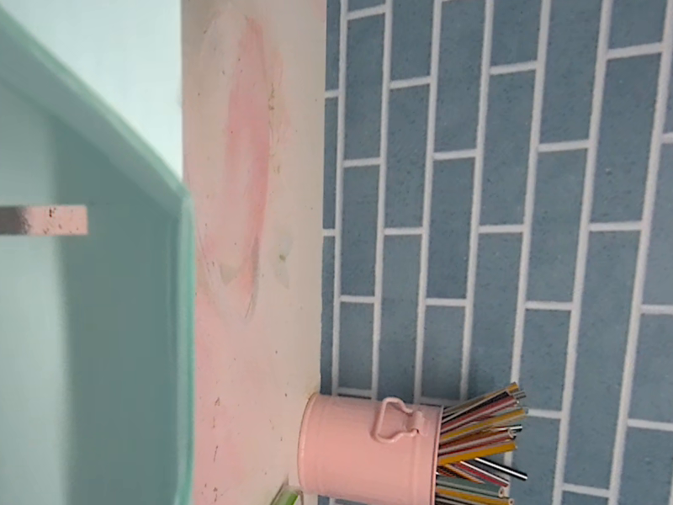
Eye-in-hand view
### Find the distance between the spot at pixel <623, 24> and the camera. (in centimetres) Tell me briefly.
Along the camera's viewing axis, the spot at pixel <623, 24> is 56.0 centimetres out.

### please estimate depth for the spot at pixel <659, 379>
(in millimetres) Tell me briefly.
The spot at pixel <659, 379> sits 562 millimetres from the camera.

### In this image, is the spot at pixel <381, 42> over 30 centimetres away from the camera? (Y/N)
Y.

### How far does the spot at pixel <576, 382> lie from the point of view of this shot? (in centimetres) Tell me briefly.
The camera is separated from the spot at pixel <576, 382> by 57.6 centimetres.

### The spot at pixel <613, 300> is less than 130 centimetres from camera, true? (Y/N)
Y.

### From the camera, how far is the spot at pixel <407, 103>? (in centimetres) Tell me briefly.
In this image, the depth of the spot at pixel <407, 103> is roughly 59.9 centimetres.

